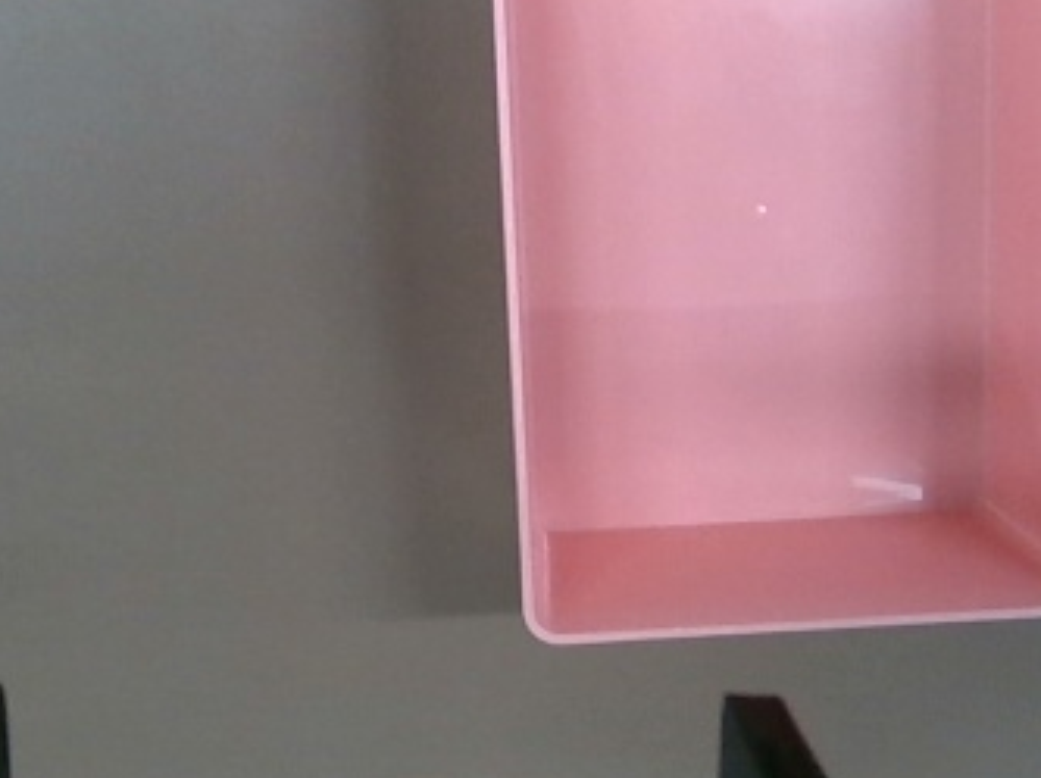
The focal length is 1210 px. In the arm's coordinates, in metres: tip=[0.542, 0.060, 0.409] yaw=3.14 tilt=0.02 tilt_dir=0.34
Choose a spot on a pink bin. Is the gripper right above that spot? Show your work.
Pink bin: at (811, 214)
Going straight down, the gripper lands at: (437, 298)
Offset right in the picture ≈ 0.174 m
Offset up in the picture ≈ 0.037 m
Picture right, in the arm's axes = (cos(yaw), sin(yaw)) = (cos(3.14), sin(3.14)) = (-1.000, 0.002)
Picture up, in the arm's axes = (-sin(yaw), cos(yaw)) = (-0.002, -1.000)
Move = offset right × picture right + offset up × picture up = 0.174 × (-1.000, 0.002) + 0.037 × (-0.002, -1.000) = (-0.174, -0.037) m
New position = tip + move = (0.542, 0.060) + (-0.174, -0.037) = (0.368, 0.023) m
Length of the move = √((-0.174)² + (-0.037)²) = 0.178 m
Lined up (within 0.02 m)? 0.178 ≥ 0.02, so no
